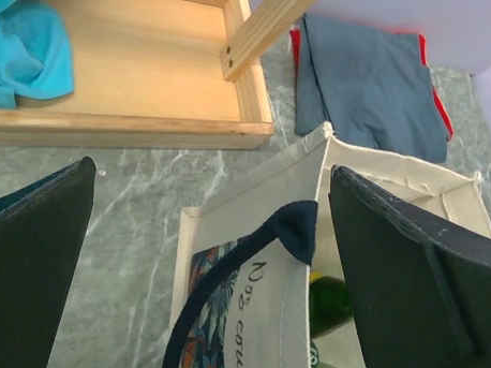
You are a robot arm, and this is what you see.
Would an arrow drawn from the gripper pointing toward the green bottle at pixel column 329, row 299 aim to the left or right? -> right
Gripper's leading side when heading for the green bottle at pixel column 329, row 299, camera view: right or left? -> right
